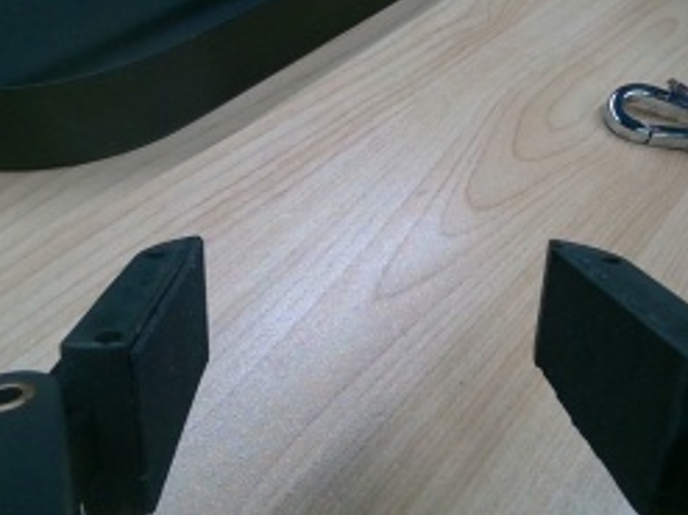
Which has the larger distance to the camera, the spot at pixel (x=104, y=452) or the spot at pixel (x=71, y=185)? spot at pixel (x=71, y=185)
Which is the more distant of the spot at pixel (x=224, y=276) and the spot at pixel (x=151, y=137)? spot at pixel (x=151, y=137)
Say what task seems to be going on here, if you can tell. Possibly approaching a metal clip to grasp
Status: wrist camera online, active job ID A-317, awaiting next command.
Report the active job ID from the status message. A-317
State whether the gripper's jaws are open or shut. Open
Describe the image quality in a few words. Slightly soft and grainy, with a pale glare on the tabletop
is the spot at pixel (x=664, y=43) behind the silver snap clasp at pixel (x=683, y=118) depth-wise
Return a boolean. True
